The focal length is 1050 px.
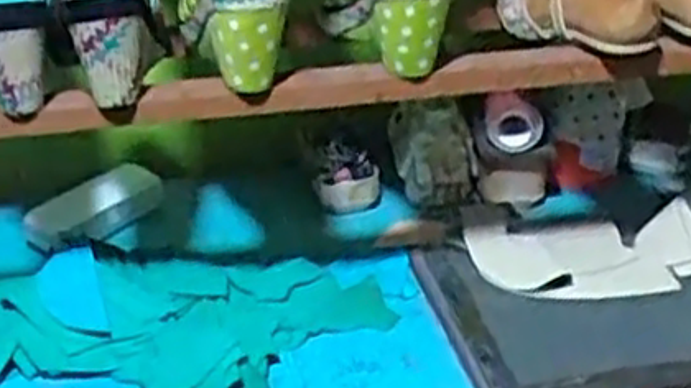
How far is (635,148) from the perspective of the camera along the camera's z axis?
46.53 inches

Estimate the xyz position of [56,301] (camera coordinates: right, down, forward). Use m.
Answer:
(-0.244, 0.091, 0.877)

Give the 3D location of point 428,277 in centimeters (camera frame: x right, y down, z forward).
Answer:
(7.9, 7.9, 101.6)

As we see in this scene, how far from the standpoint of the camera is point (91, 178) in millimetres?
1021

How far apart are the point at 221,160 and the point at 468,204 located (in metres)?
0.267

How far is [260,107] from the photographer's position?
816 millimetres

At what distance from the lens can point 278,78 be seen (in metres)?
0.831

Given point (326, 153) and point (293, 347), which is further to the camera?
point (326, 153)

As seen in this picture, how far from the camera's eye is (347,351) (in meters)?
0.928

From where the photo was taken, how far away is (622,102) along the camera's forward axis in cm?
114.4

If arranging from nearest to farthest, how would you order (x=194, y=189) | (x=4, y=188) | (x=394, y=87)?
1. (x=394, y=87)
2. (x=4, y=188)
3. (x=194, y=189)

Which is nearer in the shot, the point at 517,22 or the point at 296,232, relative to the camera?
the point at 517,22

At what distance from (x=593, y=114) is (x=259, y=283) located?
41.4 centimetres

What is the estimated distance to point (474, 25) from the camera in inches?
37.98

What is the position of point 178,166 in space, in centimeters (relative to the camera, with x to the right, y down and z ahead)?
(-17.0, -2.8, 106.2)

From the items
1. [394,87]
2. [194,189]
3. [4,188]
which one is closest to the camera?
[394,87]

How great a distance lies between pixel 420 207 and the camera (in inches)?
44.46

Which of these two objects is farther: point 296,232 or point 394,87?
point 296,232

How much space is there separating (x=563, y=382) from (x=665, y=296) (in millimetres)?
173

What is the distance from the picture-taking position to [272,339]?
0.925 m

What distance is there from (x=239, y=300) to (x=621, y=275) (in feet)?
1.196

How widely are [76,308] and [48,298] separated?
0.026 m

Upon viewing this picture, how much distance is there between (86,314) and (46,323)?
0.033 meters
